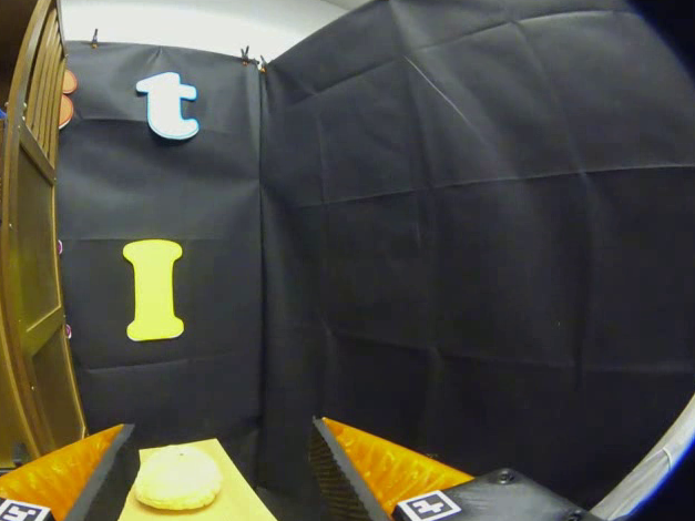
Compute the depth difference, the spot at x=244, y=354 minus the round pale bun @ x=177, y=478. (Unit: centimetres) No need to be exact.
Relative to the round pale bun @ x=177, y=478, the spot at x=244, y=354 is further back by 55 centimetres.
How far away from the viewer does the spot at x=210, y=195 sit? (Unit: centimetres) No need to be exact.
The spot at x=210, y=195 appears at a camera distance of 96 centimetres.
Is the spot at x=110, y=6 less than 200 centimetres from the camera?
yes
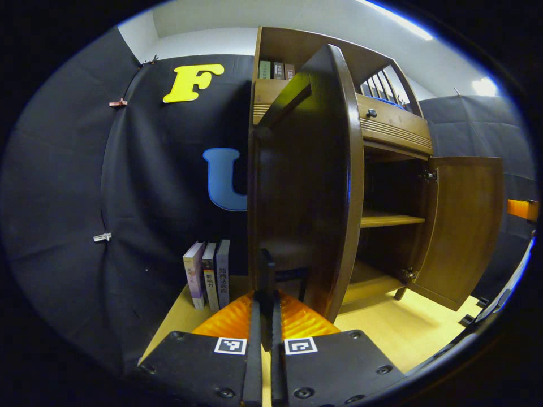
Compute the depth difference, the spot at x=369, y=263 minus the spot at x=363, y=308. (Unit: centimetres) No need to be exact.
Relative to the spot at x=363, y=308, the spot at x=369, y=263 is further back by 21 centimetres.
How far away from the viewer does the spot at x=197, y=255 sit? (Unit: centimetres) No need to be exact.
The spot at x=197, y=255 appears at a camera distance of 50 centimetres.
Is the spot at x=239, y=157 less than 100 centimetres from the camera?
yes
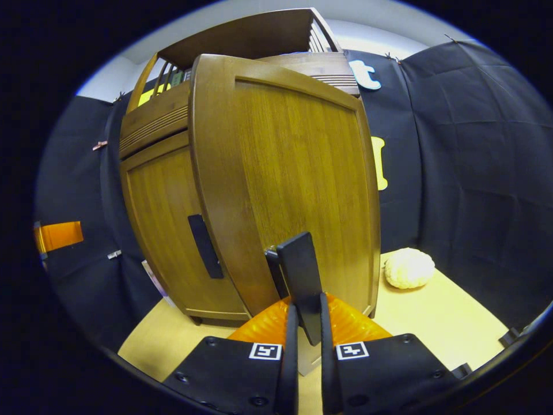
Compute the depth difference, the spot at x=204, y=329 minus the spot at x=239, y=336. (Unit: centimetres) No need to be exact.
Relative to the spot at x=239, y=336, the spot at x=204, y=329 is further back by 31 centimetres.
How far away from the viewer does the door panel @ x=295, y=190 sit? (Unit: centimetres) No need to be exact.
The door panel @ x=295, y=190 appears at a camera distance of 15 centimetres.
Is the spot at x=338, y=116 less than 9 centimetres from the camera?
no
